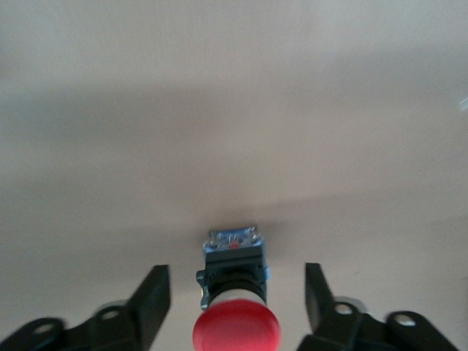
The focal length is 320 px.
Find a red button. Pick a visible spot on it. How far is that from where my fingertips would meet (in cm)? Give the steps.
Where the fingertips would meet: at (237, 278), depth ≈ 16.4 cm
Red button: at (236, 330), depth ≈ 14.1 cm
Ahead = object depth - fingertip depth = 14.1 - 16.4 = -2.3 cm
Right of the fingertips ≈ 0.1 cm
Down from the fingertips ≈ 1.5 cm
Distance = sqrt(ahead^2 + right^2 + down^2) = sqrt((-2.3)^2 + 0.1^2 + 1.5^2) = 2.7 cm
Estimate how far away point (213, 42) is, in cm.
16.6
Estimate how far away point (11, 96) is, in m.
0.162
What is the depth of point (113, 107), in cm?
17.0
